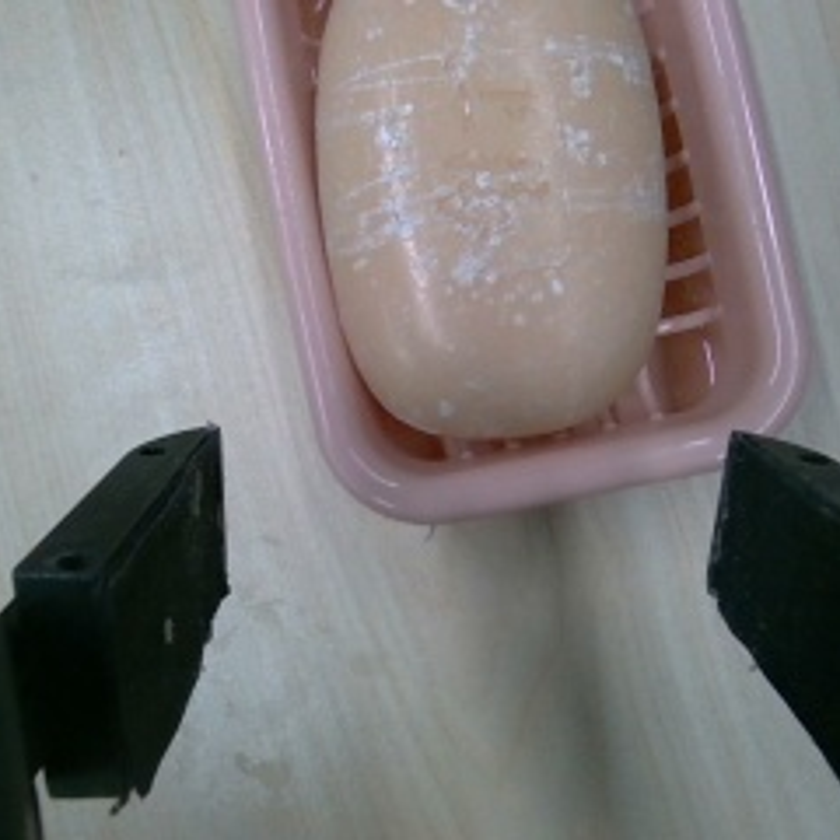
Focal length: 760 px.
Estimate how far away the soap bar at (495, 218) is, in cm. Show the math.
True size ~ 5.5 cm
Endpoints: (323, 218), (663, 218)
Size in pixels = 663 - 323 = 340 px
Distance from the camera = focal length * true size / size in pixels = 760 * 5.5 / 340 = 12.3 cm
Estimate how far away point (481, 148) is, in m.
0.120
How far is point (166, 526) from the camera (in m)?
0.078
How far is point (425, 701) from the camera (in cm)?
16.1
